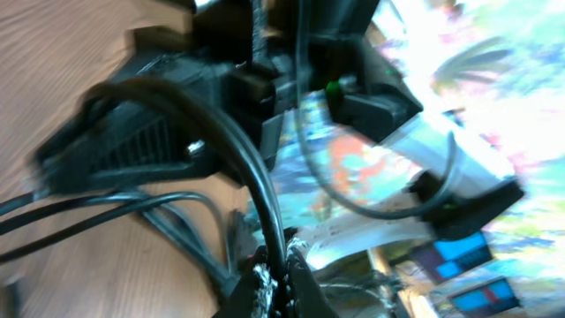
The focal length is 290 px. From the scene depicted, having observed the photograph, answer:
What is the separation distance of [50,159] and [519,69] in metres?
1.327

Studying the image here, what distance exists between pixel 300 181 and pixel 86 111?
1092mm

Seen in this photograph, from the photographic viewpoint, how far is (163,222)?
477 millimetres

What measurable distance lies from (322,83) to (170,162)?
14.3 cm

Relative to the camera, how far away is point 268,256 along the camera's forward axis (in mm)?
80

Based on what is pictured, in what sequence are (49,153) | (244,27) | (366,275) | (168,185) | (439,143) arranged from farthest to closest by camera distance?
(366,275) > (168,185) > (439,143) > (244,27) > (49,153)

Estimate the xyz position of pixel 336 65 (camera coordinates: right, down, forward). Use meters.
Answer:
(0.042, -0.074, 0.227)

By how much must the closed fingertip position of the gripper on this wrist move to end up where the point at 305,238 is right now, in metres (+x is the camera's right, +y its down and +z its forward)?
(0.037, 0.094, 0.365)

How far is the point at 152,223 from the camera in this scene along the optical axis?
46.0 cm

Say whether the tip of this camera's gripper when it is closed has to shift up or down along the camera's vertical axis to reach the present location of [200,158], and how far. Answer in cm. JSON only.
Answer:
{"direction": "up", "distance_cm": 3.4}

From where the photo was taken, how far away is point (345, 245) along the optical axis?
0.426 metres

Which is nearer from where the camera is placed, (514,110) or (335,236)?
(335,236)

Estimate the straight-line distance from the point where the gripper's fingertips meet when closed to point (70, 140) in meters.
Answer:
0.097

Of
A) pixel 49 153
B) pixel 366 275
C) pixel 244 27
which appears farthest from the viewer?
pixel 366 275

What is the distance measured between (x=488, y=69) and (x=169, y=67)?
1224 mm

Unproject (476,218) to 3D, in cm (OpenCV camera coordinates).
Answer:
(23.6, 7.3, 34.8)

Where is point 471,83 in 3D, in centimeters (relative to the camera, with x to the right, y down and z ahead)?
(70.0, -28.2, 105.5)

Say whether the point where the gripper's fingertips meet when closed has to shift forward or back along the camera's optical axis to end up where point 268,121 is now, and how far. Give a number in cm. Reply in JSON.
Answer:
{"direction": "forward", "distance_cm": 5.9}

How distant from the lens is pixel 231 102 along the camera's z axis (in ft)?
0.522

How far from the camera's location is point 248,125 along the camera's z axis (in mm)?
161

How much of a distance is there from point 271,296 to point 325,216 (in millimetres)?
1312

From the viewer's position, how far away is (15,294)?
289mm

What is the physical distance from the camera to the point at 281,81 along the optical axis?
0.489ft

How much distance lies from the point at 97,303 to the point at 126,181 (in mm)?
308

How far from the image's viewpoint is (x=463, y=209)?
1.158 feet

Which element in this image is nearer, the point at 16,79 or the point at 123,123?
the point at 123,123

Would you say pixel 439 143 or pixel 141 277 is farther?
pixel 141 277
